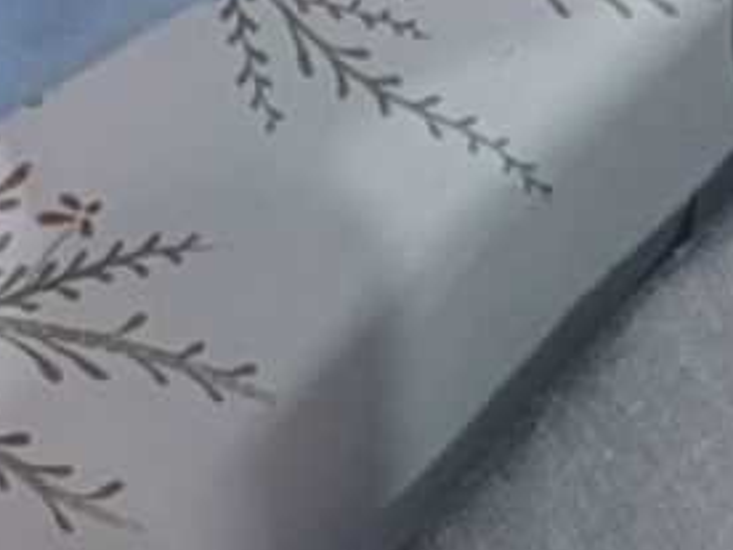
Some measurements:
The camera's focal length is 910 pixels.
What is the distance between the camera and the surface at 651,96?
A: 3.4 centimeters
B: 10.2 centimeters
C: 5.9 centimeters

B

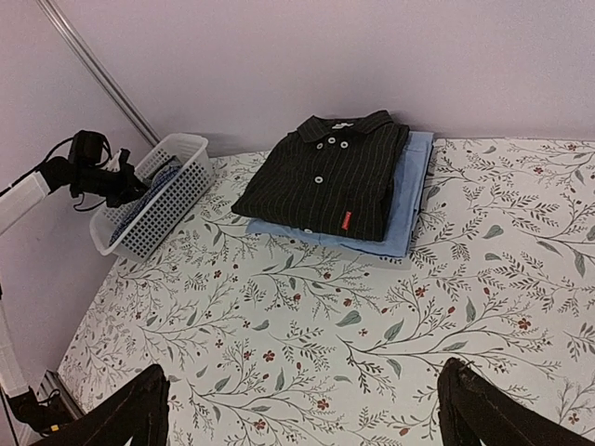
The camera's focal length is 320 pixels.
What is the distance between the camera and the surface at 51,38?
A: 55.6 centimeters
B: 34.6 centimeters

A

